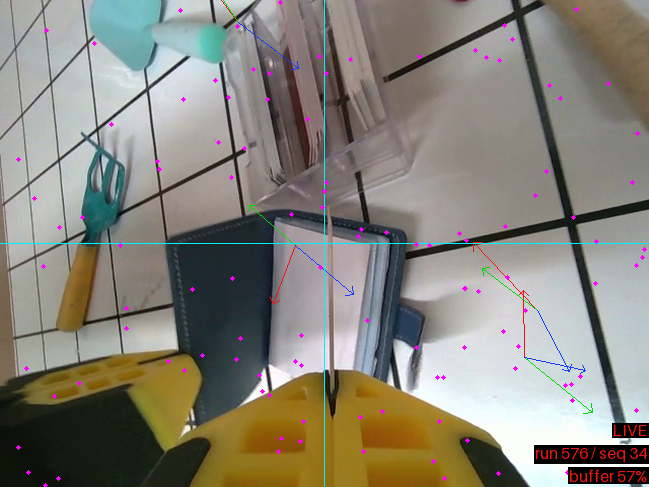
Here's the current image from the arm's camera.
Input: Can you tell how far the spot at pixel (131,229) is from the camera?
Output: 38.6 cm
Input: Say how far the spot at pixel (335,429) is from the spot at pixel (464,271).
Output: 15.4 cm
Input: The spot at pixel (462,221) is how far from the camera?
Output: 20.2 cm
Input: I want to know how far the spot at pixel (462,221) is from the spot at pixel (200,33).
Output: 21.6 cm
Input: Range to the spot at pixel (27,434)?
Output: 12.9 cm
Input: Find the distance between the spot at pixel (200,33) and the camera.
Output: 27.3 cm
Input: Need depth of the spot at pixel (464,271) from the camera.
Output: 20.2 cm
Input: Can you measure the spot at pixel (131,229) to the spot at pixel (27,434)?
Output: 28.3 cm
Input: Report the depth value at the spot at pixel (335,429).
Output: 6.6 cm
